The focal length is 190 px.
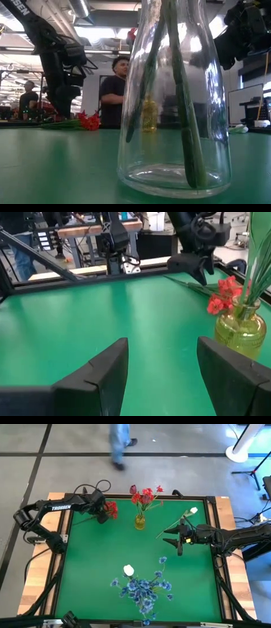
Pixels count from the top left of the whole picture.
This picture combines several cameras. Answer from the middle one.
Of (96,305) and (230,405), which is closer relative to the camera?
(230,405)

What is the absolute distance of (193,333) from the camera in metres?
0.389

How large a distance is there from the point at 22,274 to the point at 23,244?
1.960m

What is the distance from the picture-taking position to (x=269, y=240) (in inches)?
7.18

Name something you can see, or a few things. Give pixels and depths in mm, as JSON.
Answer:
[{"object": "yellow vase", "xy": [241, 330], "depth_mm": 237}]

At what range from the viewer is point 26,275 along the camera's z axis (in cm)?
226.3

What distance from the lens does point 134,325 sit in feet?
1.428

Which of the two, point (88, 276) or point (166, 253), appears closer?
point (88, 276)

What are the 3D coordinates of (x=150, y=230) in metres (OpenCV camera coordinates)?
(0.196, -1.128, 2.587)

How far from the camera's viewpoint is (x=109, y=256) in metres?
0.622

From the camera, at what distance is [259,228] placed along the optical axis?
18.5 centimetres

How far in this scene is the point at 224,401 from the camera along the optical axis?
7.6 cm

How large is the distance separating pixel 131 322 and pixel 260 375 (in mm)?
387

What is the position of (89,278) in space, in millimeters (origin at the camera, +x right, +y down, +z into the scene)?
(-152, -116, 643)

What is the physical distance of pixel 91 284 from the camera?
64.5 centimetres

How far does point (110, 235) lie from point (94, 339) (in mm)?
319

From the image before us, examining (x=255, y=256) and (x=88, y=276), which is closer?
(x=255, y=256)

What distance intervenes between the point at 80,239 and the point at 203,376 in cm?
194.0
